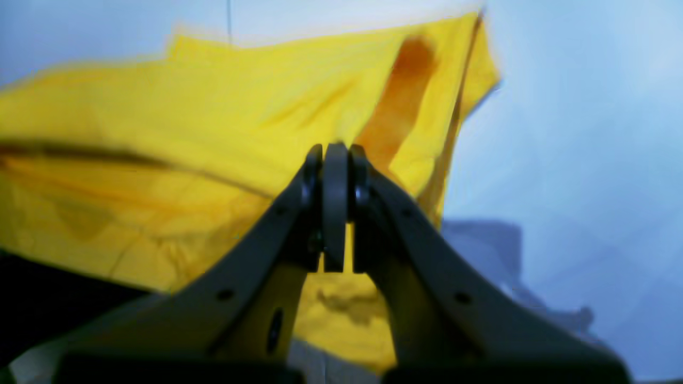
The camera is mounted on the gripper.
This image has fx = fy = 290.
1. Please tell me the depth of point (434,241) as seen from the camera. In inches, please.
2.9
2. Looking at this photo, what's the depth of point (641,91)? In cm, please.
15.8
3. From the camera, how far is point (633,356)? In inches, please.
7.3
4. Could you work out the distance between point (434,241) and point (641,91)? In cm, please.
17.9
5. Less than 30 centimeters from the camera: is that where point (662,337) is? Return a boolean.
True
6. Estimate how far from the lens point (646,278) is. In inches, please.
6.9
